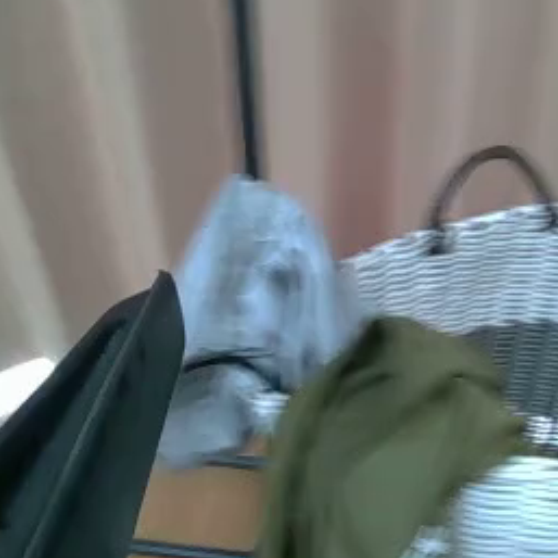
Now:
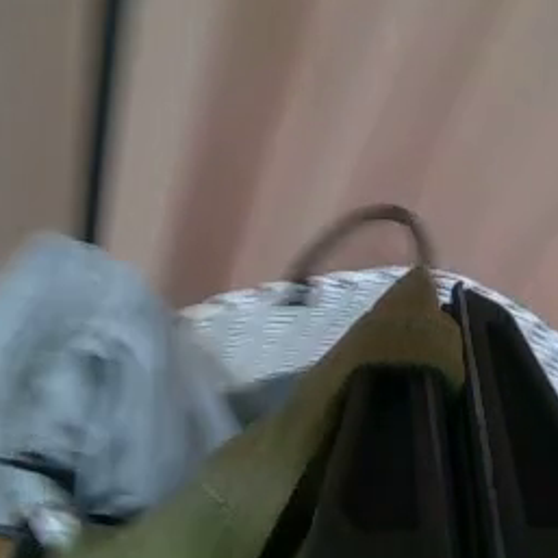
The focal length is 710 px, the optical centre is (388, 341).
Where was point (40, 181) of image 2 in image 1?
hidden
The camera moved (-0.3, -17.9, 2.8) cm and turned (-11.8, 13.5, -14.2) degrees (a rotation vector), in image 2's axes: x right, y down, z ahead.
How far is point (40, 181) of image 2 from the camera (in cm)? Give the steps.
Match in image 1: hidden, so can't triangulate
Depth: about 79.4 cm
